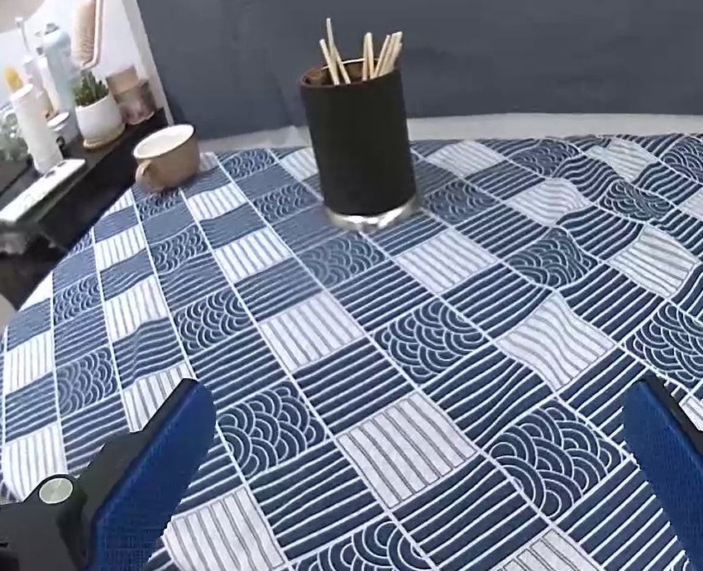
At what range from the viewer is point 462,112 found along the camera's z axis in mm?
720

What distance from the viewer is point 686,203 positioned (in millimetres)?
479

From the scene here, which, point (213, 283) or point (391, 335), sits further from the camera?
point (213, 283)

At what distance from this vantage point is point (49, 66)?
79.0cm

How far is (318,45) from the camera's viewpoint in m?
0.71

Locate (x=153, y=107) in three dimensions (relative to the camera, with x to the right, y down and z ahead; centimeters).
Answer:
(-36.8, -31.1, 83.8)

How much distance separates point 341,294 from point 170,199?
37.0cm

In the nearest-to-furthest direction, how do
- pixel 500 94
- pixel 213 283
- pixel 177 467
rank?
pixel 177 467
pixel 213 283
pixel 500 94

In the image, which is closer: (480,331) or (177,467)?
(177,467)

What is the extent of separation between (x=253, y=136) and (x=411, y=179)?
39.8 cm

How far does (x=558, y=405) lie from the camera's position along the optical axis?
0.34m

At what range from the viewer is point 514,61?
644 mm

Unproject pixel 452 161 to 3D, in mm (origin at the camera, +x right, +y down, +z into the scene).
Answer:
(130, -160, 637)

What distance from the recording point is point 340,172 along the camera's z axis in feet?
1.74

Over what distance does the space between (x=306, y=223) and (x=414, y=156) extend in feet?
0.61

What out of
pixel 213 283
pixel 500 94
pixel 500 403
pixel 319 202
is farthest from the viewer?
pixel 500 94

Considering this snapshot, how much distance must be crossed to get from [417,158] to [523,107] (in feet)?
0.62

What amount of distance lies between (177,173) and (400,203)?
36.2cm

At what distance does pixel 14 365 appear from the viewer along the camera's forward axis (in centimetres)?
49.2

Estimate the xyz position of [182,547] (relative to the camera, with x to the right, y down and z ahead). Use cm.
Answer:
(-12.3, 18.4, 31.1)

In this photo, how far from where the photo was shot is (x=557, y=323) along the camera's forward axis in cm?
39.2

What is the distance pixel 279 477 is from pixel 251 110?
0.64 m

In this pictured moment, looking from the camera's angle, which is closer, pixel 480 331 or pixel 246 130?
pixel 480 331
